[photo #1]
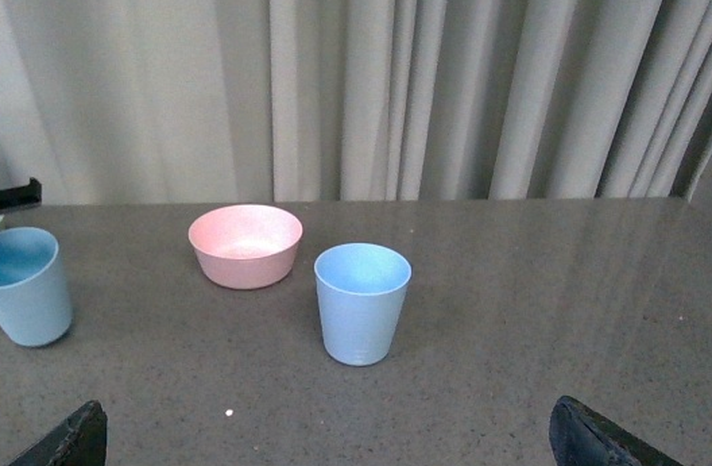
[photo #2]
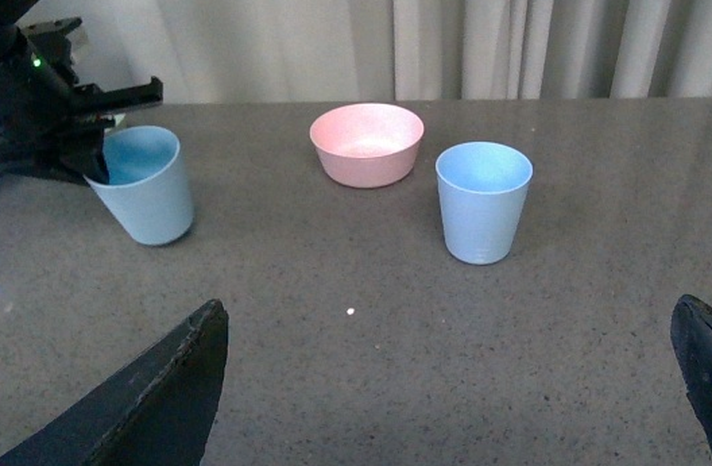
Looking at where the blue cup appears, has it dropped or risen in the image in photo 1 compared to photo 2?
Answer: dropped
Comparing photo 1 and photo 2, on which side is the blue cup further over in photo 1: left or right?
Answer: left
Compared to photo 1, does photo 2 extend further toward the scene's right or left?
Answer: left
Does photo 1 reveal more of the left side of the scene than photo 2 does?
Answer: no
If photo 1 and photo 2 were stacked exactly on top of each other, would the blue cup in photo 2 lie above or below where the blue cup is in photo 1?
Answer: above
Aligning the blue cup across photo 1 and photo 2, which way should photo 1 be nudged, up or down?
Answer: up
